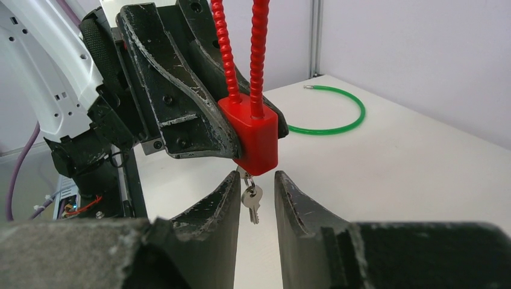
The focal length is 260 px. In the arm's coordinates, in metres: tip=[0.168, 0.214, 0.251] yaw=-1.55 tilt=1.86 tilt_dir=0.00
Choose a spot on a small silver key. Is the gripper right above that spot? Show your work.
Small silver key: at (252, 201)
Where the gripper would land: (256, 175)
Error right in the image ~ -0.004 m
Error up in the image ~ -0.006 m
Image right, in the arm's axes = (cos(yaw), sin(yaw)) = (cos(-1.55), sin(-1.55)) = (0.021, -1.000)
Image up, in the arm's axes = (-sin(yaw), cos(yaw)) = (1.000, 0.021)
Move = error right * image right + error up * image up = -0.004 * (0.021, -1.000) + (-0.006) * (1.000, 0.021) = (-0.006, 0.004) m
Target = tip + move = (0.168, 0.214) + (-0.006, 0.004) = (0.162, 0.218) m
Length of the move = sqrt((-0.006)**2 + 0.004**2) = 0.007 m
Lined up (within 0.02 m)? 0.007 < 0.02, so yes
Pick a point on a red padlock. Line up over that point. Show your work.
Red padlock: at (260, 144)
Where the gripper would land: (256, 175)
Error right in the image ~ 0.005 m
Error up in the image ~ -0.015 m (as if seen from straight overhead; perspective puts the point's pixel above the landing spot)
Image right, in the arm's axes = (cos(yaw), sin(yaw)) = (cos(-1.55), sin(-1.55)) = (0.021, -1.000)
Image up, in the arm's axes = (-sin(yaw), cos(yaw)) = (1.000, 0.021)
Move = error right * image right + error up * image up = 0.005 * (0.021, -1.000) + (-0.015) * (1.000, 0.021) = (-0.015, -0.005) m
Target = tip + move = (0.168, 0.214) + (-0.015, -0.005) = (0.153, 0.209) m
Length of the move = sqrt((-0.015)**2 + (-0.005)**2) = 0.016 m
Already lined up (within 0.02 m)? 0.016 < 0.02, so yes
